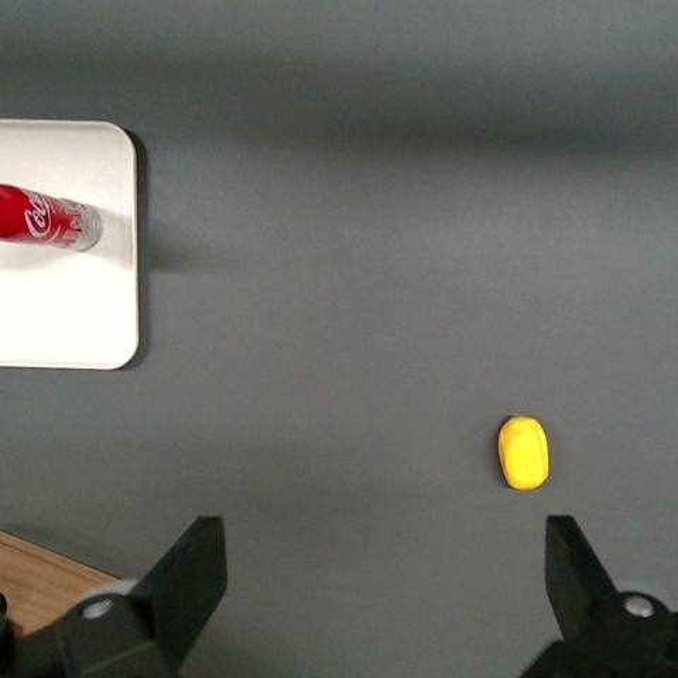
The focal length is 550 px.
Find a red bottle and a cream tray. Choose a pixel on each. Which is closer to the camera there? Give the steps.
Red bottle: pixel (26, 215), depth ≈ 47.4 cm
Cream tray: pixel (40, 311), depth ≈ 59.1 cm
Depths: 47.4 < 59.1
Answer: red bottle
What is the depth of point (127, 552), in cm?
61.6
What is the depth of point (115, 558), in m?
0.62
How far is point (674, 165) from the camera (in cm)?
57.4
